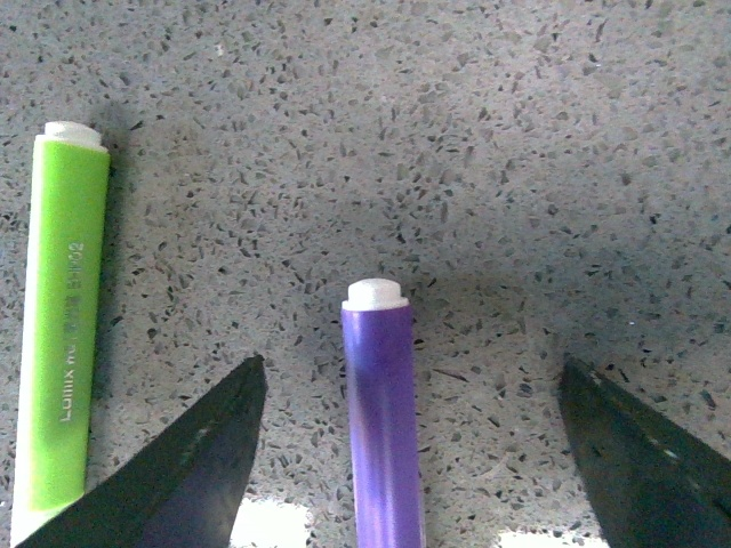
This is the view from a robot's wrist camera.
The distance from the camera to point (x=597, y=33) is 10 cm.
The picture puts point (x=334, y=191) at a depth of 11 cm.
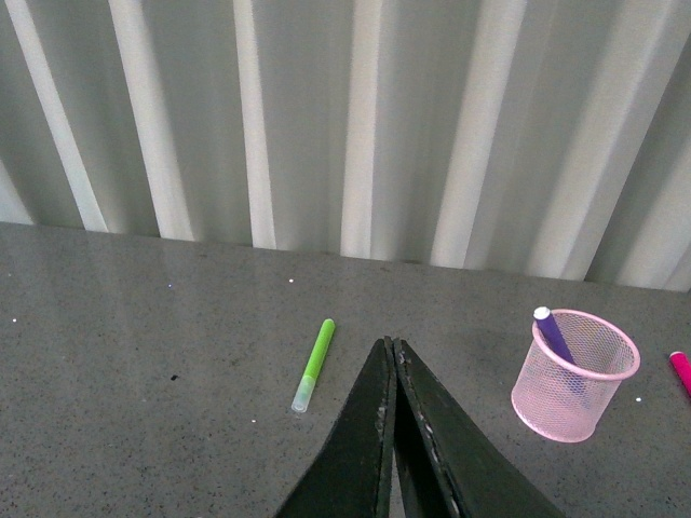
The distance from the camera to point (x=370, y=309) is 58 cm.
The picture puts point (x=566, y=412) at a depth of 39 cm.
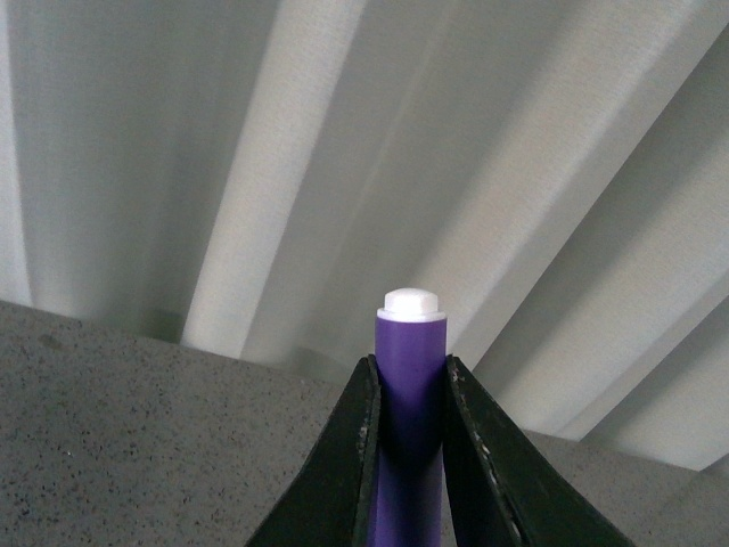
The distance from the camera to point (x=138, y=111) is 27 cm.
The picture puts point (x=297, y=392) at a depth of 36 cm.
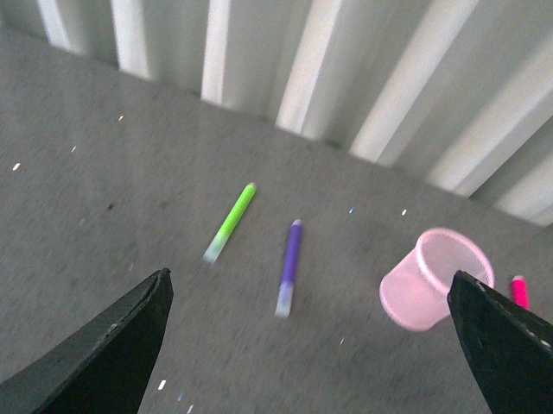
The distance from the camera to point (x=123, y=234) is 40 cm.
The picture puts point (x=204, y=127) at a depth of 57 cm.
